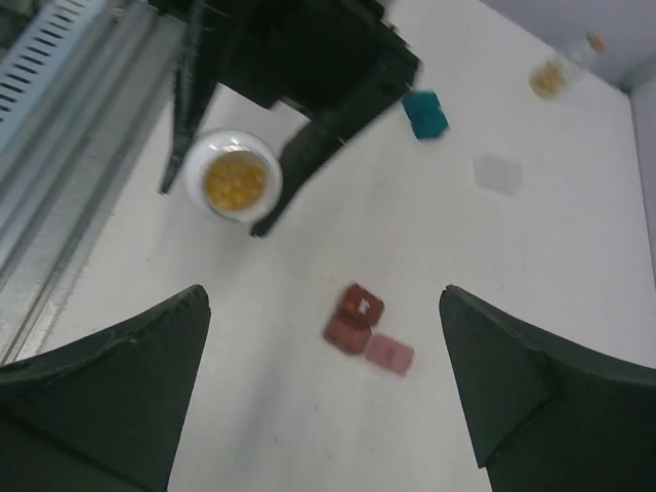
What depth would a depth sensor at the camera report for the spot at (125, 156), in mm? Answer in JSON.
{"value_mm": 348}
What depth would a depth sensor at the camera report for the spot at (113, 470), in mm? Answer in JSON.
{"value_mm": 85}
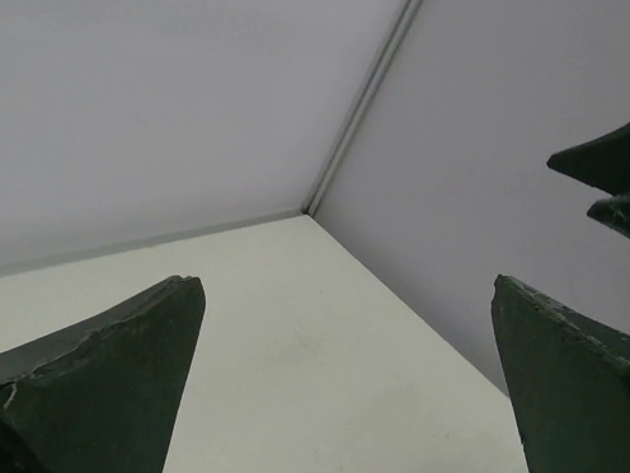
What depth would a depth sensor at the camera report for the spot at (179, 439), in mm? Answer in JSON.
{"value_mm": 603}
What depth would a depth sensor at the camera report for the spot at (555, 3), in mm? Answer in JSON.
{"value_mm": 784}
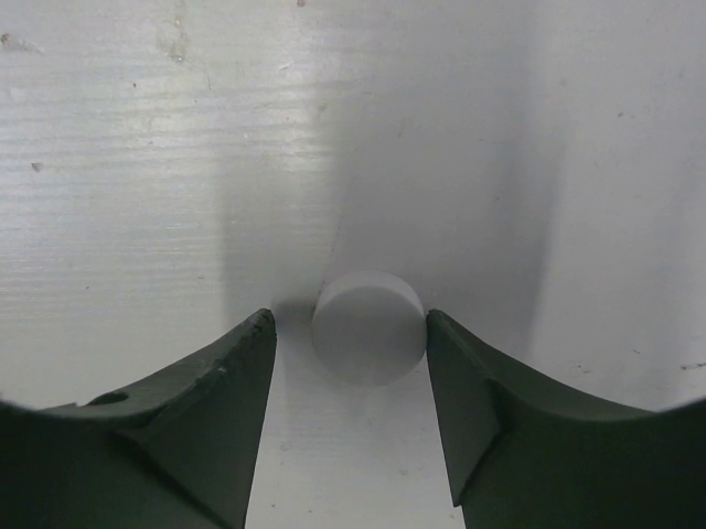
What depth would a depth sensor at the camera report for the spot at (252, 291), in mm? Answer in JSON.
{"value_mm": 149}
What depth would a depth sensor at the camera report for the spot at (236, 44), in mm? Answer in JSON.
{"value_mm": 126}
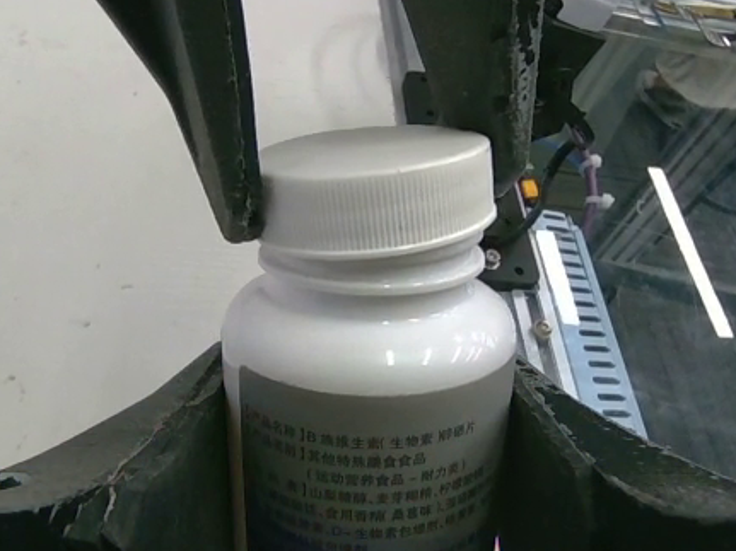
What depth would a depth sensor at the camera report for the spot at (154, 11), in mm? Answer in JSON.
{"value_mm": 108}
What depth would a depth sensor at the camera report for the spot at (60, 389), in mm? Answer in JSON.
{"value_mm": 319}
